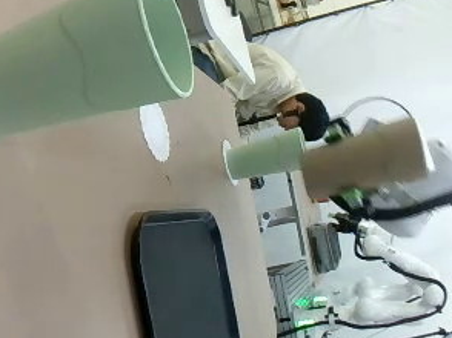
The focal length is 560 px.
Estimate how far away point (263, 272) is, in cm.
122.3
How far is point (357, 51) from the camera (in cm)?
348.0
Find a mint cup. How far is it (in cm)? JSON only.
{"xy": [111, 51], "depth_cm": 30.6}
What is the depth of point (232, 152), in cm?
112.1
